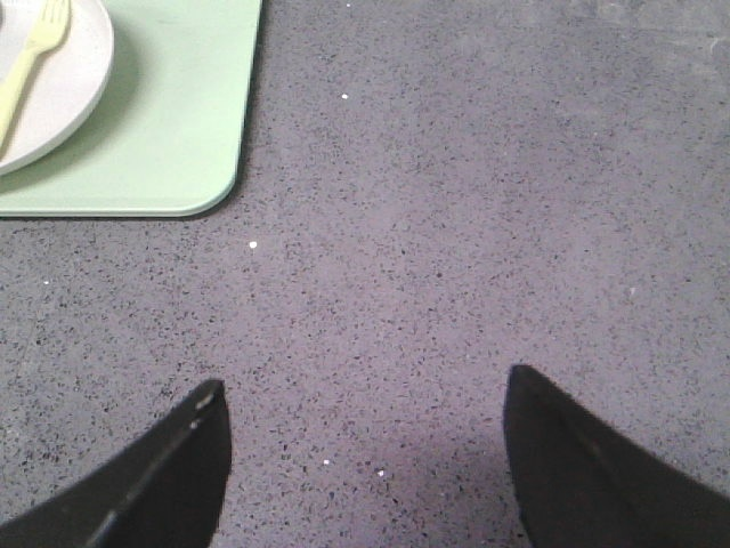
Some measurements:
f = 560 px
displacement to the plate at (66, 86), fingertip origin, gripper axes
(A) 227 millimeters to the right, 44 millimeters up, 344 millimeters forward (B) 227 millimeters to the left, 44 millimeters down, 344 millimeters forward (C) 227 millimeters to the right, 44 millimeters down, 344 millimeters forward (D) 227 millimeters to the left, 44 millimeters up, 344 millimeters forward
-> (D) 227 millimeters to the left, 44 millimeters up, 344 millimeters forward
